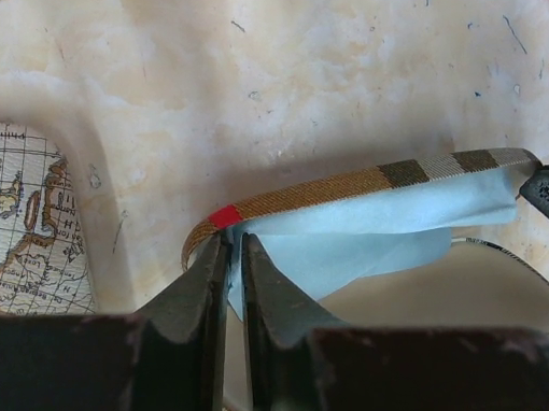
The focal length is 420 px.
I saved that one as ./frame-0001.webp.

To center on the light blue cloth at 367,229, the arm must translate right.
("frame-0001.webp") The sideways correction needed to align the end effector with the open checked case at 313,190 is 2.8 cm to the right.
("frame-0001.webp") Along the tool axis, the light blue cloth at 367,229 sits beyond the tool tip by 1.4 cm.
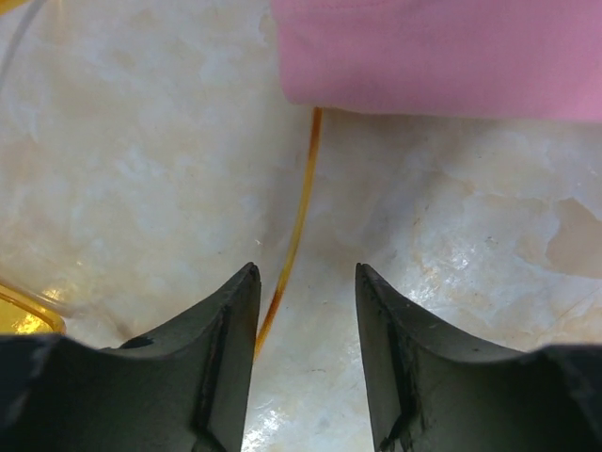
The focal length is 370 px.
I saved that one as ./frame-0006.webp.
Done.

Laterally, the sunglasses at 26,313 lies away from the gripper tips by 13.9 cm to the left.
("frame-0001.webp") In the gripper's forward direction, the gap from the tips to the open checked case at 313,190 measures 1.8 cm.
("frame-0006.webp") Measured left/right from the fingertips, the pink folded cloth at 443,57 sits 4.2 cm to the right.
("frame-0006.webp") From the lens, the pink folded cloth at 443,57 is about 11.5 cm away.
